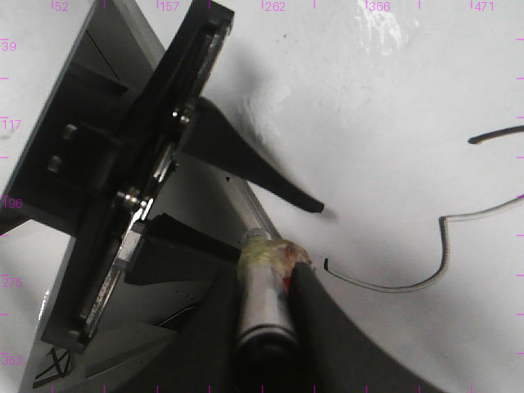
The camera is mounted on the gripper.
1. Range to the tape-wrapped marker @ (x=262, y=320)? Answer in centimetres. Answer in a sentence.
The range from the camera to the tape-wrapped marker @ (x=262, y=320) is 8.5 cm.
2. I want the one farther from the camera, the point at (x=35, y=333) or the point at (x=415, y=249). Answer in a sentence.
Between the point at (x=415, y=249) and the point at (x=35, y=333), the one that lies farther from the camera is the point at (x=35, y=333).
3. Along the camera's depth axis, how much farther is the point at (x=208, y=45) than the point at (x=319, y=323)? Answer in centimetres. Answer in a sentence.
Subtracting the depth of the point at (x=319, y=323) from that of the point at (x=208, y=45) gives 9.4 cm.
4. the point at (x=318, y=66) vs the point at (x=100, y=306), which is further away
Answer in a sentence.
Checking the point at (x=318, y=66) against the point at (x=100, y=306), the farther from the camera turns out to be the point at (x=318, y=66).
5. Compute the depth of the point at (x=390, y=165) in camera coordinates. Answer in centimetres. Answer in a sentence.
The z-distance from the camera to the point at (x=390, y=165) is 20.0 cm.
